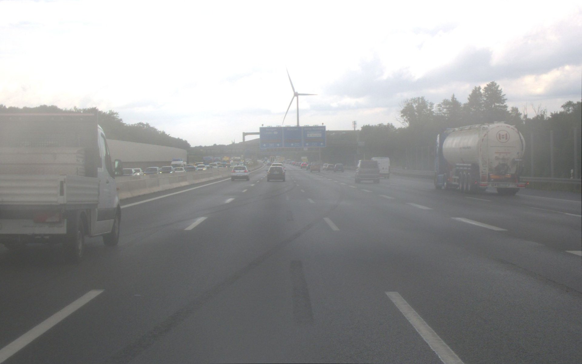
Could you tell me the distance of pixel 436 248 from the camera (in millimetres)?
19087

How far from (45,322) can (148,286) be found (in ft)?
11.1

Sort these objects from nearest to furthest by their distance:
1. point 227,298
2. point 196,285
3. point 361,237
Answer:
point 227,298, point 196,285, point 361,237

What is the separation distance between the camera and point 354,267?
15442 millimetres

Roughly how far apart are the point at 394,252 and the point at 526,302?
21.3 feet

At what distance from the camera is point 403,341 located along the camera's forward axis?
917 centimetres

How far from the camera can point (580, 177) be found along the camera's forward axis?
64.1 m

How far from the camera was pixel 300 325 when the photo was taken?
10.1m

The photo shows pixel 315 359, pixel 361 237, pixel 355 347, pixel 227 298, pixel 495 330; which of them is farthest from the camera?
pixel 361 237

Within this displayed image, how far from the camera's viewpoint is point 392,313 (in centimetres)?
1088

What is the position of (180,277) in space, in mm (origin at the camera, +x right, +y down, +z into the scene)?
(-1474, 1335, 14106)

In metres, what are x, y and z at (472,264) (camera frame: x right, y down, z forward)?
(2.86, 1.34, 16.22)

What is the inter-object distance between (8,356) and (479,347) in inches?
153

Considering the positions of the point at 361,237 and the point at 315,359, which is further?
the point at 361,237

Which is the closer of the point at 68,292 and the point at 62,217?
the point at 68,292

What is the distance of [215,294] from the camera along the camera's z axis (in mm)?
12328

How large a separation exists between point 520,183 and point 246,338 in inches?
1773

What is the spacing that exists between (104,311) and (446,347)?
12.8 feet

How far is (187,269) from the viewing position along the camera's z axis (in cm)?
1542

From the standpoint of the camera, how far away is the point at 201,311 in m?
10.9

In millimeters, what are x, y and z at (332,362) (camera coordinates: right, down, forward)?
(346, 1438, 8193)

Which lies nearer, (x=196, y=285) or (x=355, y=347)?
(x=355, y=347)

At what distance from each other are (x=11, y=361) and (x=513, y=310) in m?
5.43
